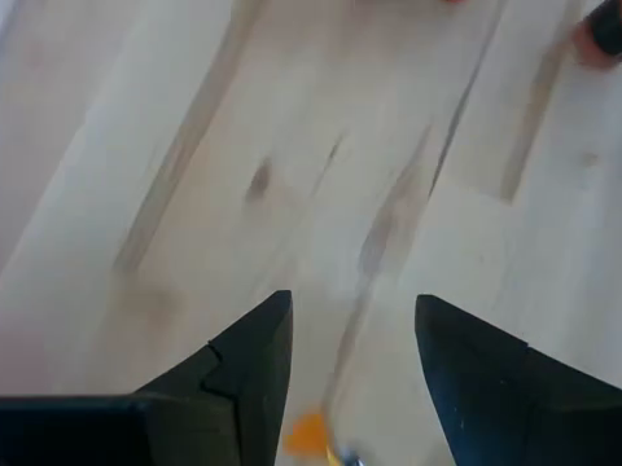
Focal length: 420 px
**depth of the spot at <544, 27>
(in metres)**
around 0.238 metres

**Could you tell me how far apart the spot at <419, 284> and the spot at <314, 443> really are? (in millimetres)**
around 93 millimetres

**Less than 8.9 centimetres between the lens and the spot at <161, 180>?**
nope

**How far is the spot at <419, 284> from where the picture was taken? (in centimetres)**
around 21.3 centimetres

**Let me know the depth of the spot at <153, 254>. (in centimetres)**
around 20.2 centimetres

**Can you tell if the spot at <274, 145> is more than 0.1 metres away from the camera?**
yep

